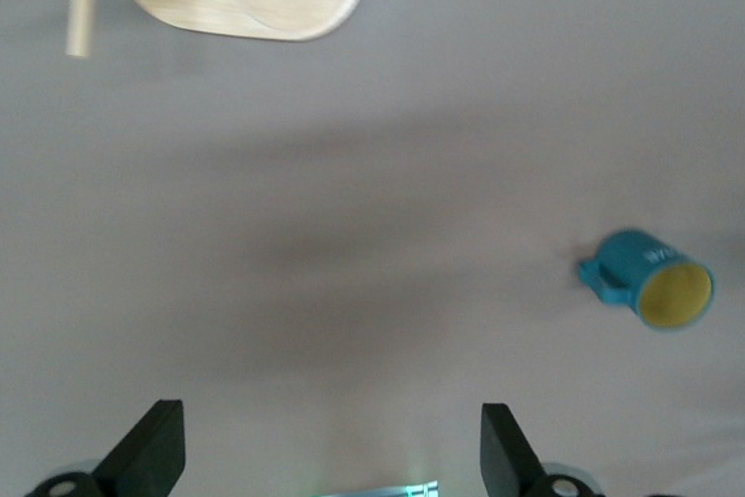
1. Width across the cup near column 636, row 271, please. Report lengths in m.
0.076 m
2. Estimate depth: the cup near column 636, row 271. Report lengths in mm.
510 mm
